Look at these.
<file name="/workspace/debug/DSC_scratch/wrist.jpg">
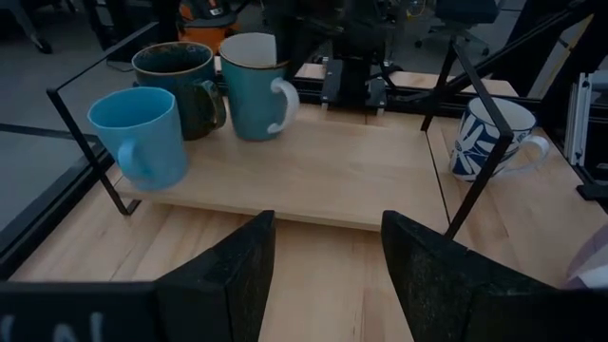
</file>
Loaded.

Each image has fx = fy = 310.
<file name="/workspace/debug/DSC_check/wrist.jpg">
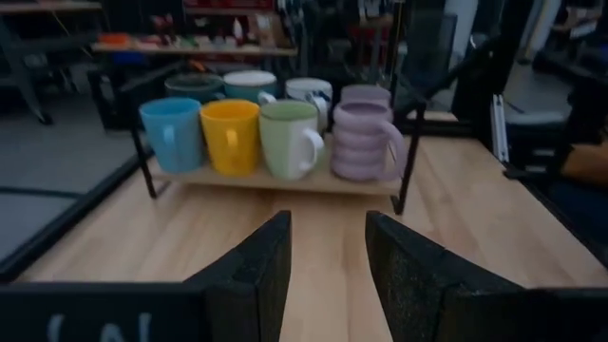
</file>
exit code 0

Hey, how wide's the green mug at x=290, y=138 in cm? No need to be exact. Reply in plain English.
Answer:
Width-wise, the green mug at x=290, y=138 comes in at 8 centimetres.
